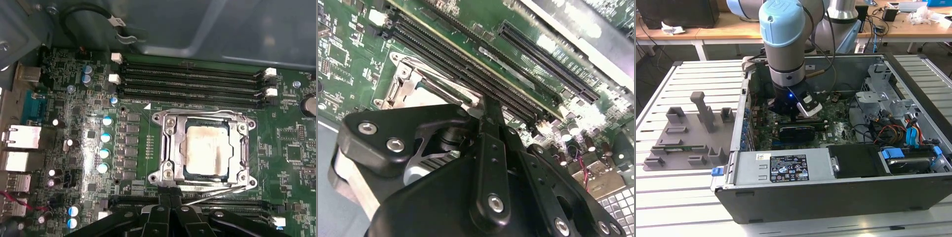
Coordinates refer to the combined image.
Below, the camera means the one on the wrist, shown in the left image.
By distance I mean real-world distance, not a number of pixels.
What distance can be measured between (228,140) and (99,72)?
14.0 cm

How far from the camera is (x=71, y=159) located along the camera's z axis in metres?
0.175

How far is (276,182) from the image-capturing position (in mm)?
189

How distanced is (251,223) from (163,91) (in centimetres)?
13.1

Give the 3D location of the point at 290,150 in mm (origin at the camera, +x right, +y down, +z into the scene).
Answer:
(134, 30, 195)

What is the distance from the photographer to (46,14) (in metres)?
0.141

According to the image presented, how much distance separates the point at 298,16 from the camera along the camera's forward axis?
13.6 cm

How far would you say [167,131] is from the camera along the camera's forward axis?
0.184 m

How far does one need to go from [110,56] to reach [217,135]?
0.130 m

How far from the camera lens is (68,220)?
0.167m

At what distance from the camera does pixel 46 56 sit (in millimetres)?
188

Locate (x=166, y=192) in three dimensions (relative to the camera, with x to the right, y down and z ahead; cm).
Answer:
(0.7, 5.8, 15.8)

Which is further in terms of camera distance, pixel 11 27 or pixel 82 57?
pixel 82 57

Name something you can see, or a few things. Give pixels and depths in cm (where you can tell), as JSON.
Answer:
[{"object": "cpu", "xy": [206, 148], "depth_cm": 17.9}, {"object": "thin wire lever", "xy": [217, 194]}, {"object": "socket", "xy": [170, 160], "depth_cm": 17.8}]

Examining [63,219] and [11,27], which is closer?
[11,27]

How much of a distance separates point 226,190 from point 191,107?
0.085 meters

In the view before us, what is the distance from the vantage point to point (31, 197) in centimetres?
16.0

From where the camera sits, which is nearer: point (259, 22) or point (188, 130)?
point (259, 22)
